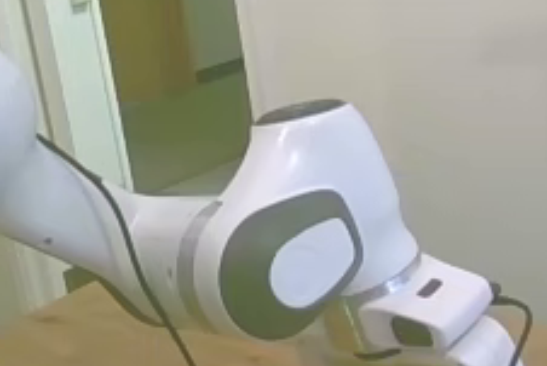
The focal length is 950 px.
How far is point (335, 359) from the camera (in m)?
0.74
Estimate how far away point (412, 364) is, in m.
0.69
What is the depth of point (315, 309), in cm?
59.7
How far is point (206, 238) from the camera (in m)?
0.59
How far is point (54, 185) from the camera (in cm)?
61.4
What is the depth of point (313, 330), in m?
0.74
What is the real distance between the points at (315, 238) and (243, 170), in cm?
7.0
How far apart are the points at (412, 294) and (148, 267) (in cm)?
18.1
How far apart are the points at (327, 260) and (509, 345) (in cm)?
15.0
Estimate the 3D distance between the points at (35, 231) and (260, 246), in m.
0.15
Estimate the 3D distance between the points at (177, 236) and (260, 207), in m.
0.07
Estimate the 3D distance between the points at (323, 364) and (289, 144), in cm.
21.9
